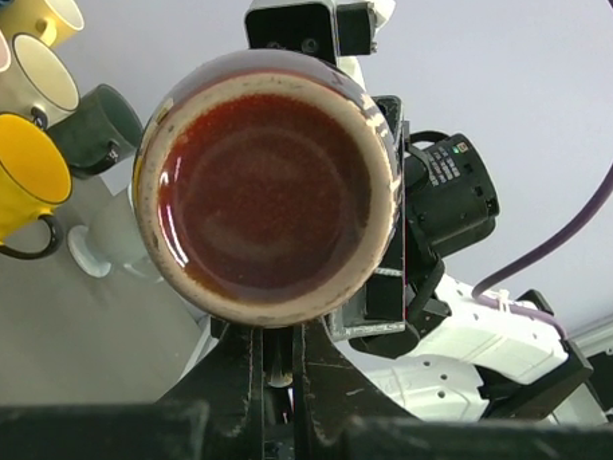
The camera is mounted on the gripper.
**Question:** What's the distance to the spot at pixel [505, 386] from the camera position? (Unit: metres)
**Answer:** roughly 0.515 metres

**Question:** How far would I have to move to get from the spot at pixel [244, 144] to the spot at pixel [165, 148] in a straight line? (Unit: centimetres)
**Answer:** roughly 1.4 centimetres

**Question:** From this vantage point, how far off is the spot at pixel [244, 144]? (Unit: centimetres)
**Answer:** roughly 9.3 centimetres

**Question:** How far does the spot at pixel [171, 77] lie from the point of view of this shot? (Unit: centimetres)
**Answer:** roughly 71.6 centimetres

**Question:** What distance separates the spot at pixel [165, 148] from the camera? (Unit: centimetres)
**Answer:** roughly 8.7 centimetres

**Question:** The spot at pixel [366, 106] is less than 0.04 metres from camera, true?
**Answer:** no

